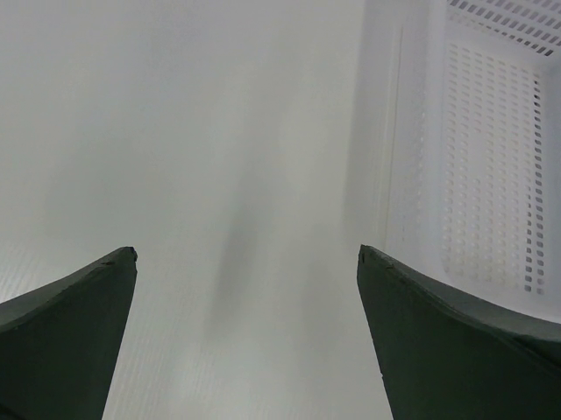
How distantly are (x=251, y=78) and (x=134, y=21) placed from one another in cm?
11.4

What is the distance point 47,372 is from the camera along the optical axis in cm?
8.0

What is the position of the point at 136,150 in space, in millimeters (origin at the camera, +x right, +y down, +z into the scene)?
(-117, -48, 298)

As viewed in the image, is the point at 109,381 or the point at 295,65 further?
the point at 295,65

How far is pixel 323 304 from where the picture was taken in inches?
12.56

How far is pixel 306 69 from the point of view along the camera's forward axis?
1.207ft

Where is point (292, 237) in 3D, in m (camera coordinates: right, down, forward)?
(0.009, 0.023, 0.323)

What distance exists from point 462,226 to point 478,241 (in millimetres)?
22

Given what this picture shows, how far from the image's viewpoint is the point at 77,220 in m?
0.272

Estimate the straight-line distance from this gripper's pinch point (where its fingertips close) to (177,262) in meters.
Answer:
0.156

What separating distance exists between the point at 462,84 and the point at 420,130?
19.4 centimetres

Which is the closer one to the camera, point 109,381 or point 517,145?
point 109,381

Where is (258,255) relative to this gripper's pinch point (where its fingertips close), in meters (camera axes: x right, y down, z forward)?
(-0.005, 0.020, 0.162)

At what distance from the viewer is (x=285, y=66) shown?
361 millimetres

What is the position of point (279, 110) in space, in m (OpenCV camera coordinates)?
(-0.002, -0.091, 0.348)

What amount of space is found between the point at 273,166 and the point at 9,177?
207mm

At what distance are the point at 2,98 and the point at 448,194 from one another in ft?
1.312

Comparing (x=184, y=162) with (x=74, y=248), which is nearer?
(x=74, y=248)

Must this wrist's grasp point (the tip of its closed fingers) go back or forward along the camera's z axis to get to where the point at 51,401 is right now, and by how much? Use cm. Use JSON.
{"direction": "back", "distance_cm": 6.7}

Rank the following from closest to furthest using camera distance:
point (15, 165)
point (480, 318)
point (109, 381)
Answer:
point (480, 318) < point (109, 381) < point (15, 165)

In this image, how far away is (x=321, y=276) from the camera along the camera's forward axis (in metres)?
0.324

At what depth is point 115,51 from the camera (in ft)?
1.020

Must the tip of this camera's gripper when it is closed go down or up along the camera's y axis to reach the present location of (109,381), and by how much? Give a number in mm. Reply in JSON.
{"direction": "down", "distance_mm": 38}

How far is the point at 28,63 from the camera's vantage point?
0.937 ft

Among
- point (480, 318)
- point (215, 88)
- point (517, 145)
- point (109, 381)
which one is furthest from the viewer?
point (517, 145)

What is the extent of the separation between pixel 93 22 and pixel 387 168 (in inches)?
11.59

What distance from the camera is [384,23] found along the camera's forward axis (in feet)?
1.355
